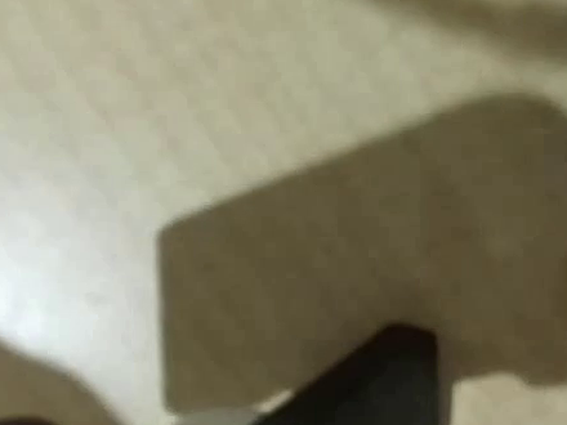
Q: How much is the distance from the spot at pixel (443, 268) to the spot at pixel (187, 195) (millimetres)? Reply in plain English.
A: I'd say 37 mm.
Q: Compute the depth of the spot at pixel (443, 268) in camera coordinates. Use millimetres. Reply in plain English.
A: Maybe 135 mm.
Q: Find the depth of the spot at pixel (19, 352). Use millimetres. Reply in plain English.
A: 145 mm from the camera.
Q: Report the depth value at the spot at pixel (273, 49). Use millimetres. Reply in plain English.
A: About 130 mm.
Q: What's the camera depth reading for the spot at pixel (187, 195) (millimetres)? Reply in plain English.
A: Its depth is about 136 mm.
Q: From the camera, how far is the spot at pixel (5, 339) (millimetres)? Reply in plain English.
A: 144 mm.
